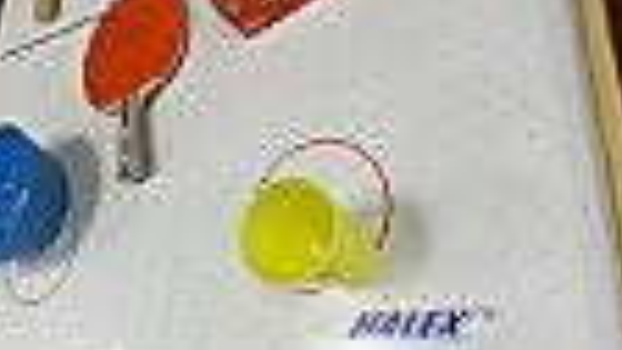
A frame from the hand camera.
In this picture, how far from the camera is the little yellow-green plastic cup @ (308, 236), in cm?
36.9 centimetres
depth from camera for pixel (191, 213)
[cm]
45.2 centimetres
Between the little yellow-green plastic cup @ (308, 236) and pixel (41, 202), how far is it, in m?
0.294 metres
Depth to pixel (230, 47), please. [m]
0.491 metres
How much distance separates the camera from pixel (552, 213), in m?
0.300 metres
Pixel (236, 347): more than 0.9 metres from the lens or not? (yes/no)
no
